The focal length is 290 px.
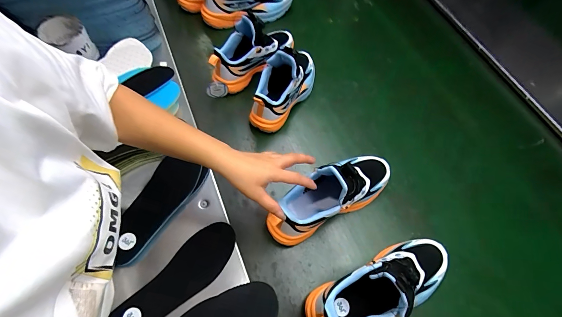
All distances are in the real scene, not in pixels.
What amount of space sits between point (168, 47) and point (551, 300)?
3.026ft

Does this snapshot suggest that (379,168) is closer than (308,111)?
Yes

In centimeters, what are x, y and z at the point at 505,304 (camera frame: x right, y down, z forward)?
(38.7, 25.1, 50.8)

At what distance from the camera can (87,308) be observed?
248 millimetres

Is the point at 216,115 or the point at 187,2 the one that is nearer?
the point at 216,115

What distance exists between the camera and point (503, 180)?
24.81 inches

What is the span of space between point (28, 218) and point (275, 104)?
1.440ft

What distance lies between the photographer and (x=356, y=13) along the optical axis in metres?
0.845

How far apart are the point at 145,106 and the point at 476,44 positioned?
835 millimetres

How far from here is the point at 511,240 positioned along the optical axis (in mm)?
563

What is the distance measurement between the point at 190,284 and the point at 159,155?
241 mm

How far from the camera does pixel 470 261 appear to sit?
21.32 inches

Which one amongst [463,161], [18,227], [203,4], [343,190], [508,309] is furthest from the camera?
[203,4]

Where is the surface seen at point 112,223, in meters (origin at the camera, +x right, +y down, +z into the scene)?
(-0.161, 0.062, 0.282)

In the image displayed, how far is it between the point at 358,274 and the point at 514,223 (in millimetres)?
382

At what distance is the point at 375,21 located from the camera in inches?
33.28

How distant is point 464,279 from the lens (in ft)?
1.733

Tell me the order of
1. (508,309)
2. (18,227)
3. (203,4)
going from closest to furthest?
(18,227) < (508,309) < (203,4)

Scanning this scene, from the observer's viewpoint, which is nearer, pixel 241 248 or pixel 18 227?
pixel 18 227

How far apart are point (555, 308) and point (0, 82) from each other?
2.591 feet

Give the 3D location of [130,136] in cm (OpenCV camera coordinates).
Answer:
(-19.2, -2.8, 37.5)

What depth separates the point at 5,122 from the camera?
0.189m

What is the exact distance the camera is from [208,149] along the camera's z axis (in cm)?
39.5
